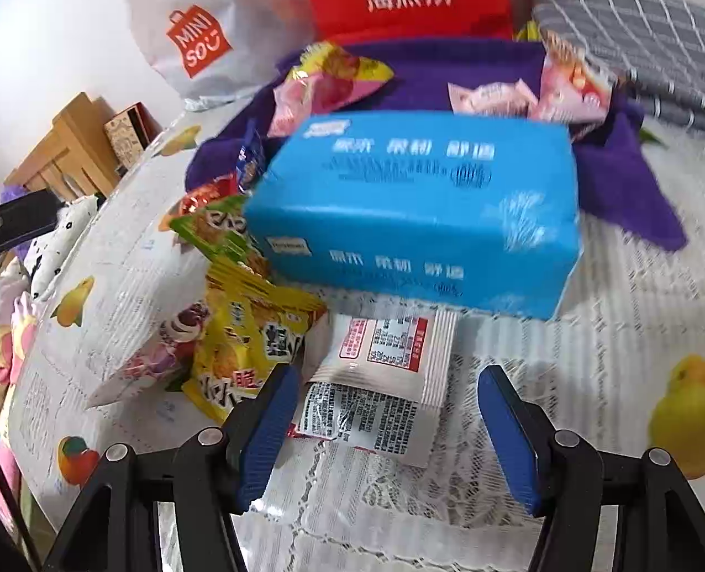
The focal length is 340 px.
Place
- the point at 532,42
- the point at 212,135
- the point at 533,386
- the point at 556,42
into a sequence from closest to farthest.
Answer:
the point at 533,386, the point at 556,42, the point at 532,42, the point at 212,135

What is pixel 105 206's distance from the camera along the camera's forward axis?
36.7cm

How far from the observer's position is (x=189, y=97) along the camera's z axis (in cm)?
42.1

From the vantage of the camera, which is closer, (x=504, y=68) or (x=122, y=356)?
(x=122, y=356)

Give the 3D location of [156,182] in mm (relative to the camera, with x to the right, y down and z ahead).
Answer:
(-234, -119, 339)

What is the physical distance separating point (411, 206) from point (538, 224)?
49 millimetres

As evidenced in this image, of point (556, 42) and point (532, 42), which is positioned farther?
point (532, 42)

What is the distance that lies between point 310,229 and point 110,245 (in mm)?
286

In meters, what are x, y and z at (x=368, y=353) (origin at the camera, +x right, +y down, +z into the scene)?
(0.006, 0.027, 0.136)

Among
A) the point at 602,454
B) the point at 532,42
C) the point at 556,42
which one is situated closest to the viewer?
the point at 602,454

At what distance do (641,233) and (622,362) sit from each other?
8.6cm

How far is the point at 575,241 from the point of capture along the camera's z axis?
0.105 metres

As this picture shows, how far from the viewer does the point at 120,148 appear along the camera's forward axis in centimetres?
70.2

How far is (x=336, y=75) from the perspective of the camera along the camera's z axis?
0.874 feet

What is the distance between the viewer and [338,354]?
14.4cm

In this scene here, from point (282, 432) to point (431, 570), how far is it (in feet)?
0.286

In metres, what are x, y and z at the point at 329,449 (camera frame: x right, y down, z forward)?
(-0.012, 0.073, 0.141)

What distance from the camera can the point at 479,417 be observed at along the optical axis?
0.430 ft

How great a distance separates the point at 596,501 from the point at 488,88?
278mm

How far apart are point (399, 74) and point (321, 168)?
0.234 m

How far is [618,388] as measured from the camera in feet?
0.378

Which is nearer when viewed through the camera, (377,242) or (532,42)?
(377,242)

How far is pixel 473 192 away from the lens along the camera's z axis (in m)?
0.123
